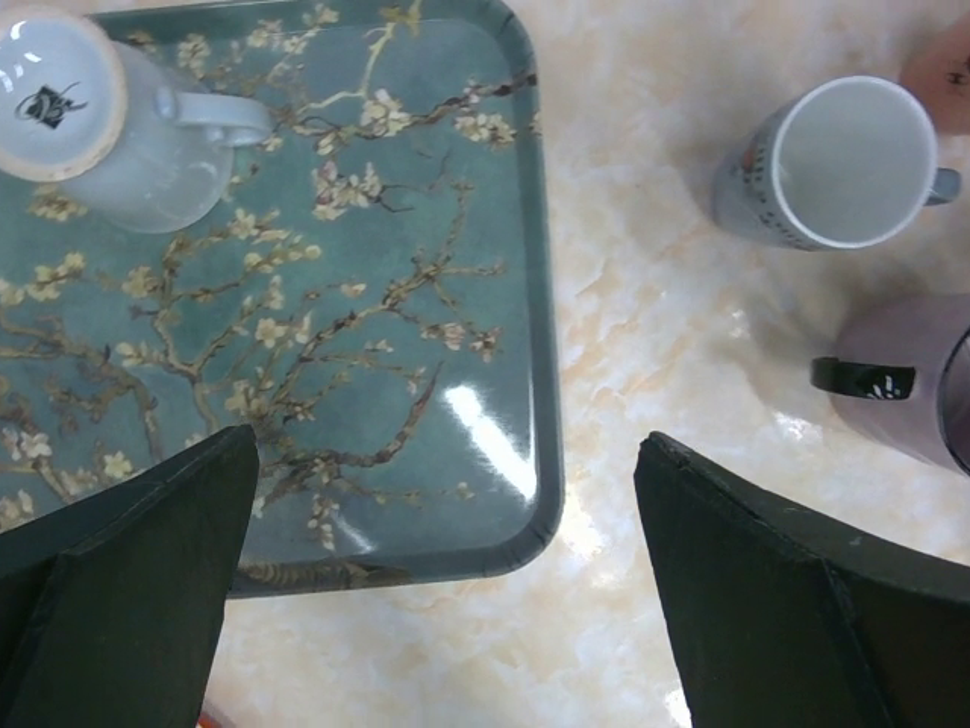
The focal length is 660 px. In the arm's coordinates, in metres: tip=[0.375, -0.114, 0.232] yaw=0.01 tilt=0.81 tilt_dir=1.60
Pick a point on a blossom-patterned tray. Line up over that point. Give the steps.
Blossom-patterned tray: pixel (29, 345)
Spot straight below the gripper: (446, 376)
Error right in the picture ≈ -0.226 m
Error up in the picture ≈ 0.016 m
Picture right, in the arm's axes = (cos(yaw), sin(yaw)) = (cos(0.01), sin(0.01)) = (1.000, 0.010)
Picture up, in the arm's axes = (-sin(yaw), cos(yaw)) = (-0.010, 1.000)
Move = error right · picture right + error up · picture up = -0.226 · (1.000, 0.010) + 0.016 · (-0.010, 1.000) = (-0.226, 0.014) m
Goal = tip + move = (0.375, -0.114) + (-0.226, 0.014) = (0.149, -0.100) m
Distance to move = √((-0.226)² + 0.014²) = 0.226 m
Lined up before moving (within 0.02 m)? 0.226 ≥ 0.02, so no
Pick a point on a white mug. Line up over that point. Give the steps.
White mug: pixel (87, 120)
Spot straight below the gripper: (446, 376)
Error right in the picture ≈ -0.139 m
Error up in the picture ≈ 0.106 m
Picture right, in the arm's axes = (cos(yaw), sin(yaw)) = (cos(0.01), sin(0.01)) = (1.000, 0.010)
Picture up, in the arm's axes = (-sin(yaw), cos(yaw)) = (-0.010, 1.000)
Move = error right · picture right + error up · picture up = -0.139 · (1.000, 0.010) + 0.106 · (-0.010, 1.000) = (-0.140, 0.105) m
Goal = tip + move = (0.375, -0.114) + (-0.140, 0.105) = (0.235, -0.009) m
Distance to move = √((-0.140)² + 0.105²) = 0.175 m
Lined up before moving (within 0.02 m)? 0.175 ≥ 0.02, so no
